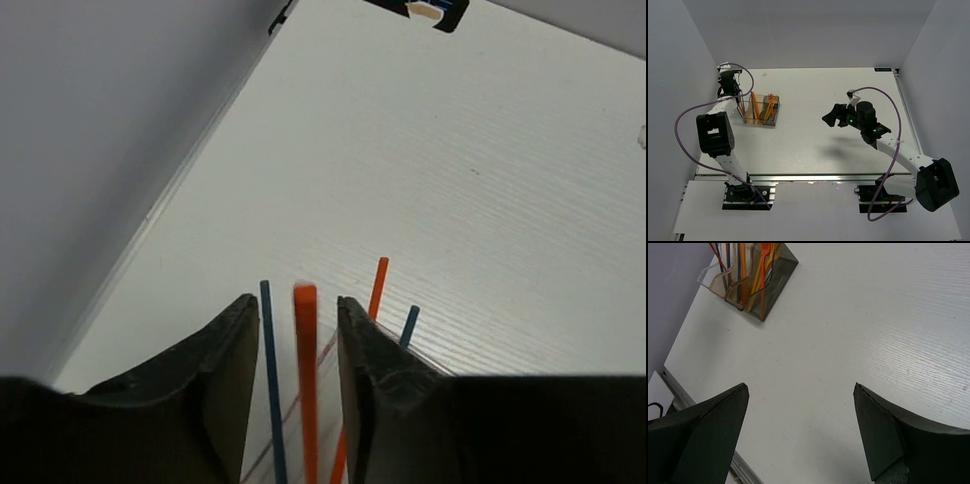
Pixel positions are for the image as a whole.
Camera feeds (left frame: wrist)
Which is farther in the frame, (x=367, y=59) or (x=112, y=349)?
(x=367, y=59)

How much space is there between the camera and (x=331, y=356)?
271mm

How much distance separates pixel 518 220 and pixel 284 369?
173 millimetres

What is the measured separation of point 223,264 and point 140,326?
0.07m

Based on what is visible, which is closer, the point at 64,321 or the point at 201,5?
the point at 64,321

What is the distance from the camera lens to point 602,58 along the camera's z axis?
0.32 m

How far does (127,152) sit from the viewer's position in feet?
0.99

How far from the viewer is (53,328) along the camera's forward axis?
287 millimetres

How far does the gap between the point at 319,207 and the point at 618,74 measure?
0.22 meters

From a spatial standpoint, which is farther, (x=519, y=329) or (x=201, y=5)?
(x=201, y=5)

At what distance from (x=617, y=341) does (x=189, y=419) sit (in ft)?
0.92

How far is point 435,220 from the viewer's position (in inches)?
11.51

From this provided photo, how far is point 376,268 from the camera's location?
0.937 ft

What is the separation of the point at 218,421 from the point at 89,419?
42 millimetres

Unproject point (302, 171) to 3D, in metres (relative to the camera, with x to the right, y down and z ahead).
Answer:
(-0.014, -0.047, 0.306)

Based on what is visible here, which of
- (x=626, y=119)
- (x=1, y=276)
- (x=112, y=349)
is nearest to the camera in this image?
(x=1, y=276)

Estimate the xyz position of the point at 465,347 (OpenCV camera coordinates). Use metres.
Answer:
(0.085, 0.062, 0.270)

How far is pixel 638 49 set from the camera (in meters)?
0.31

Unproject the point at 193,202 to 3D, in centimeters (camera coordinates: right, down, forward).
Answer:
(-8.6, -2.6, 30.4)

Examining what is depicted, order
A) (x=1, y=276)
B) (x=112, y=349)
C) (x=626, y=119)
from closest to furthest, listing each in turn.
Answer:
(x=1, y=276) → (x=112, y=349) → (x=626, y=119)

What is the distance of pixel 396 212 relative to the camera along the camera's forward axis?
29.5 centimetres

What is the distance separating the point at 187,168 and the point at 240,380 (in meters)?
0.24

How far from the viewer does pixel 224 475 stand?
0.284 ft
